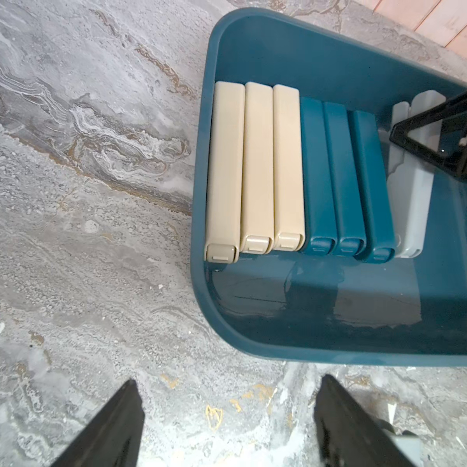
In the gripper's own frame, what is the left/right and up/down move toward the beige bar at (227,123)?
Answer: 3mm left and 69mm up in the gripper's own frame.
Is the beige bar at (227,123) still farther away than 290mm along the line the tool tip is pointing? (yes/no)
Answer: no
